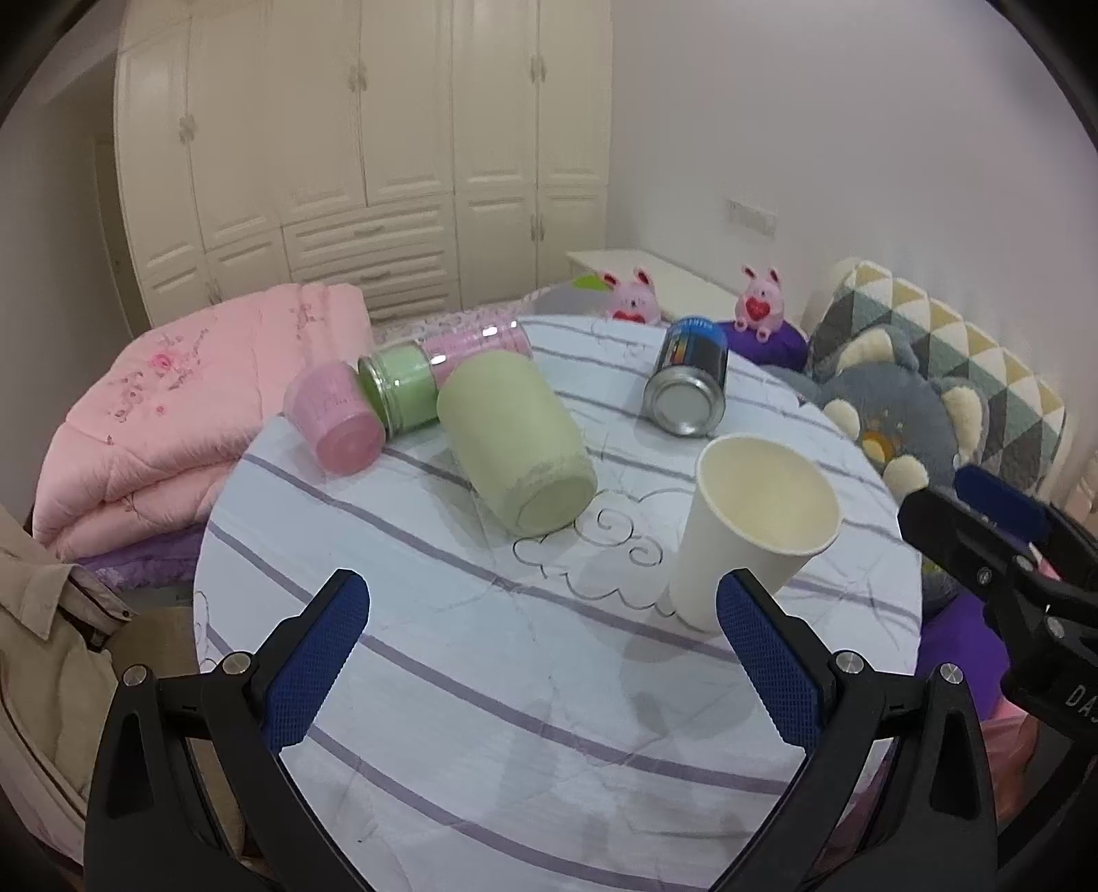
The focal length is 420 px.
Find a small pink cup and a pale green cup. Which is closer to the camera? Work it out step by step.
Small pink cup: pixel (326, 404), depth ≈ 26.5 cm
Pale green cup: pixel (516, 441), depth ≈ 23.0 cm
Depths: 23.0 < 26.5
Closer: pale green cup
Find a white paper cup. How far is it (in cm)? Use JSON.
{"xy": [764, 509], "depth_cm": 19.6}
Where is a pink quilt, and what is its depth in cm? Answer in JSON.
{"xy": [184, 398], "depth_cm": 65.2}
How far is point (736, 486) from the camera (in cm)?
19.6
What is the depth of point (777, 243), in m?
1.083
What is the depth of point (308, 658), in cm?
7.3
